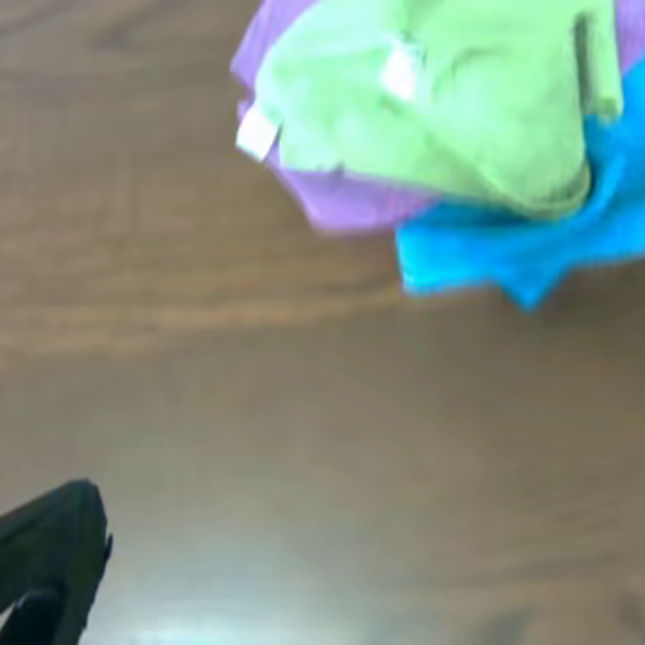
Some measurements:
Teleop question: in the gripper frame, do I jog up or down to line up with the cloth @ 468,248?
down
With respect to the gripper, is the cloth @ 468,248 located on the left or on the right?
right
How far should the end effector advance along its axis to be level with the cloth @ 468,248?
about 10.6 inches
